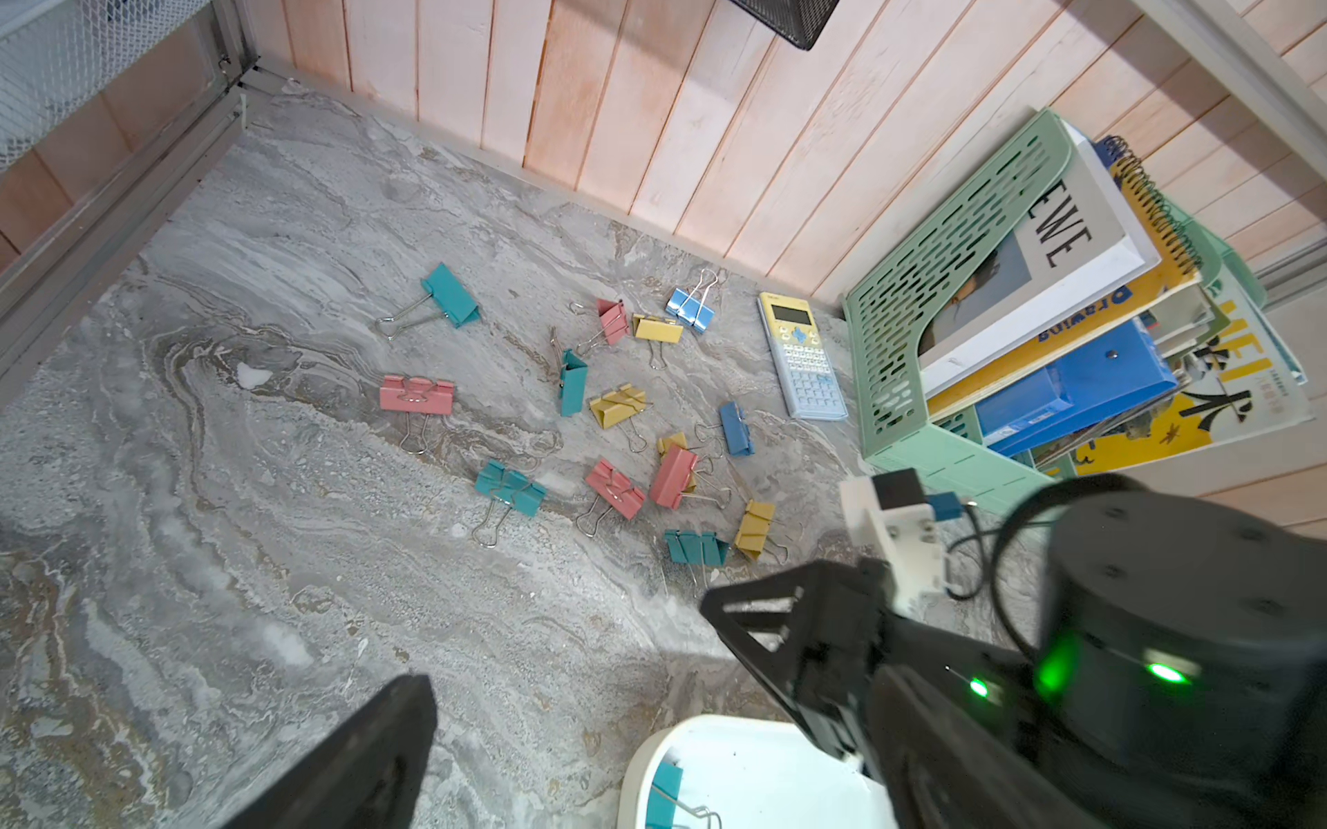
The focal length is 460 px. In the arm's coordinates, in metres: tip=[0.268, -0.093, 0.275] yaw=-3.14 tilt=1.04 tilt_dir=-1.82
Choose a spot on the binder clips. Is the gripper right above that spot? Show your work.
Binder clips: pixel (615, 490)
Where the gripper would land: (496, 702)
Offset right in the picture ≈ 0.075 m
Offset up in the picture ≈ 0.151 m
Picture right, in the arm's axes = (cos(yaw), sin(yaw)) = (cos(-3.14), sin(-3.14)) = (-1.000, -0.002)
Picture up, in the arm's axes = (-sin(yaw), cos(yaw)) = (0.002, -1.000)
Move = offset right × picture right + offset up × picture up = 0.075 × (-1.000, -0.002) + 0.151 × (0.002, -1.000) = (-0.075, -0.151) m
New position = tip + move = (0.268, -0.093) + (-0.075, -0.151) = (0.193, -0.244) m
Distance to move = √((-0.075)² + (-0.151)²) = 0.169 m
Lined up (within 0.02 m)? 0.169 ≥ 0.02, so no
